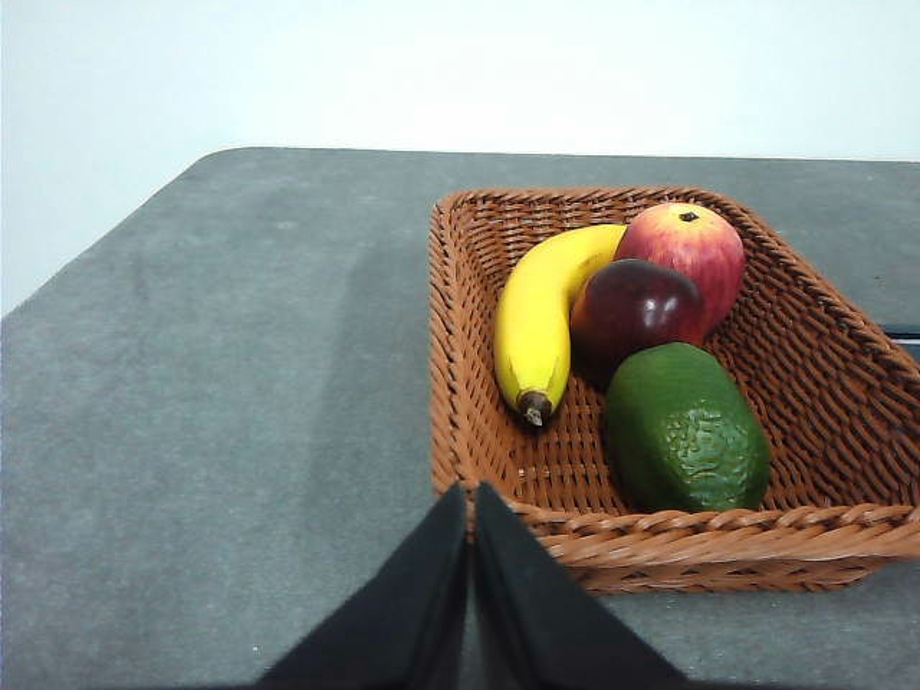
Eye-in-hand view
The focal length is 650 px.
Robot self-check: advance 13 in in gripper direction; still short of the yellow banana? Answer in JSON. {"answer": false}
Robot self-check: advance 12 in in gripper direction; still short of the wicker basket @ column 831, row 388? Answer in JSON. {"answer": false}
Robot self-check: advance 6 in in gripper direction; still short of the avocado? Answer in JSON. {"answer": false}
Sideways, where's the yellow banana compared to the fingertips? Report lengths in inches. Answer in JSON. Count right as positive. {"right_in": 1.1}
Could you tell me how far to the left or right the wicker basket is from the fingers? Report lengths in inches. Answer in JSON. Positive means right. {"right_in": 6.2}
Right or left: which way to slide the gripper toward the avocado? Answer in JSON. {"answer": "right"}
